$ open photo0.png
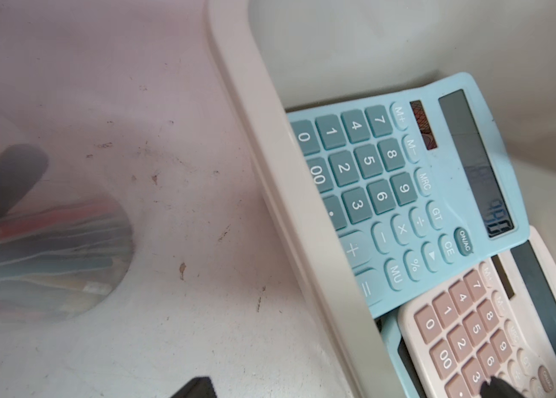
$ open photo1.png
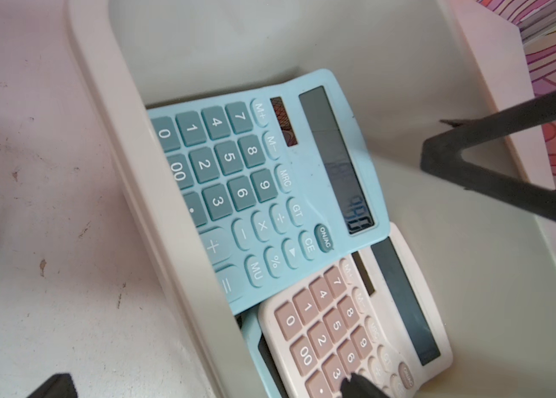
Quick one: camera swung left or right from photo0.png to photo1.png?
right
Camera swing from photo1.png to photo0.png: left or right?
left
